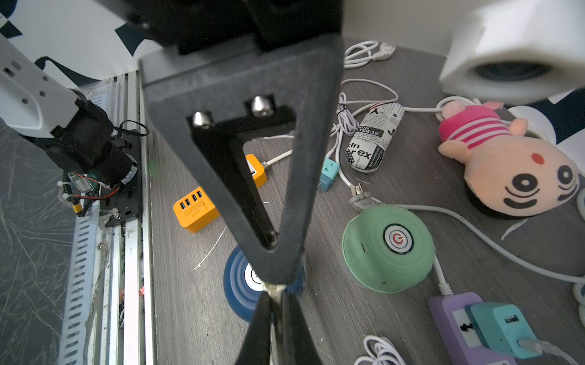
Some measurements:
**Suppose the image is a map with north at the bottom. Is the teal adapter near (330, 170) north of the purple power strip?**
no

**Is the list [the teal adapter, the purple power strip] already sorted by image x from smallest to largest, with x growing rightward?**
yes

**Pulling a blind down over this picture from the top, which disappears first: the teal adapter or the mint green grinder?**
the teal adapter

**Reading this image like a line of Arabic text, which would you reach first, the purple power strip or the teal adapter?**
the purple power strip

**Imagine walking toward the camera from a point far beyond both objects along its line of sight. Which would you reach first, the mint green grinder or the teal adapter?**
the teal adapter

**If a robot cleared objects in order of distance from the camera, farthest first, would the mint green grinder be cleared before the teal adapter?**
no

